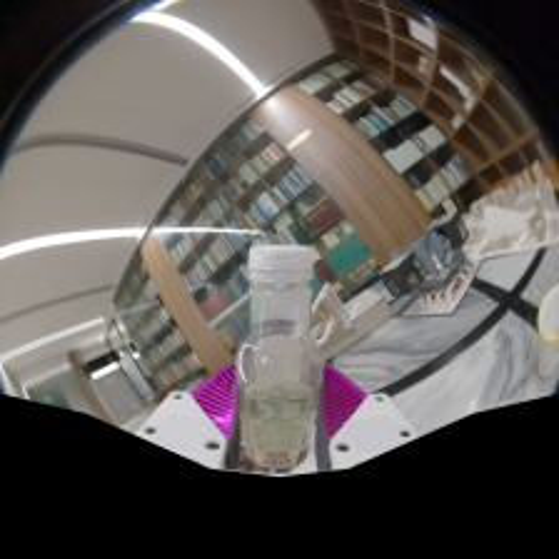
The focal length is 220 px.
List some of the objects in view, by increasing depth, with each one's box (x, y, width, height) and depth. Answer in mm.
- black box: [429, 212, 40, 38], 484 mm
- black box: [379, 252, 45, 45], 583 mm
- white architectural model: [312, 284, 80, 75], 824 mm
- book: [354, 120, 23, 20], 1867 mm
- book: [287, 170, 17, 22], 2245 mm
- book: [250, 155, 20, 20], 2342 mm
- book: [240, 162, 20, 23], 2418 mm
- book: [242, 212, 18, 18], 2518 mm

